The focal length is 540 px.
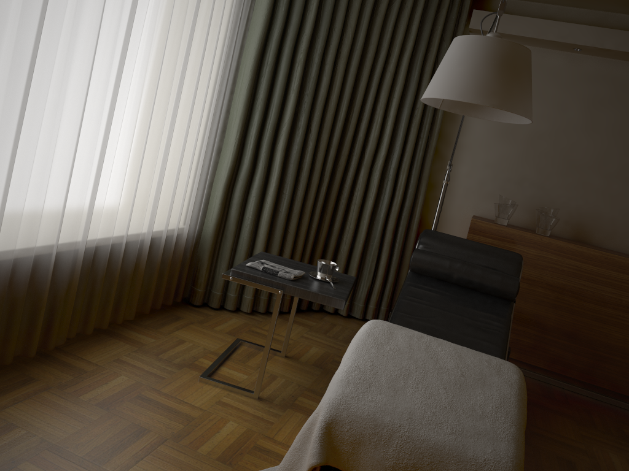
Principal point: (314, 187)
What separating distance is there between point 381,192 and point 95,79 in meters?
2.14

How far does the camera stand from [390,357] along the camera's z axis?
6.21 ft

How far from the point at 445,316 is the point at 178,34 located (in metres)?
1.92

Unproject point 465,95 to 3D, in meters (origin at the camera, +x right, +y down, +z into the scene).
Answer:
(0.56, -0.34, 2.02)

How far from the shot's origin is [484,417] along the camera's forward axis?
5.55ft

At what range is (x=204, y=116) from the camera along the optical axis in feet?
9.96

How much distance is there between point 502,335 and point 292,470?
4.50 ft

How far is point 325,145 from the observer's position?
348 cm

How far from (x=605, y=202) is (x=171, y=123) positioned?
2923 millimetres

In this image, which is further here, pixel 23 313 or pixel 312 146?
pixel 312 146

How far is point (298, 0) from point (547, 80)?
1.88 meters

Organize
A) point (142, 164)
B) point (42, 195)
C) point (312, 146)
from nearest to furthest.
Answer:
point (42, 195) → point (142, 164) → point (312, 146)

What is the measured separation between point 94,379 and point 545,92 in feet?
11.0

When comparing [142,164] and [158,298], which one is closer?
[142,164]

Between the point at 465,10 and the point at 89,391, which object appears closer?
the point at 89,391

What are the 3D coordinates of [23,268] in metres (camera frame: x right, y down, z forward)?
(-1.10, 0.31, 2.05)

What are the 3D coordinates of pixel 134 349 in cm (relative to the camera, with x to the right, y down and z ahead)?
(-85, 77, 254)

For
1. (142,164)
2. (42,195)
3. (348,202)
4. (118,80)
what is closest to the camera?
(42,195)

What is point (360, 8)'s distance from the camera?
3.46 m

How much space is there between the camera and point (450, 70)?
210cm

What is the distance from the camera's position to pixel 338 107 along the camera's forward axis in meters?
3.52

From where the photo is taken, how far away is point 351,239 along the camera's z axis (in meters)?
3.74

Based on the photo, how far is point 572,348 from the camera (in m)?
3.38
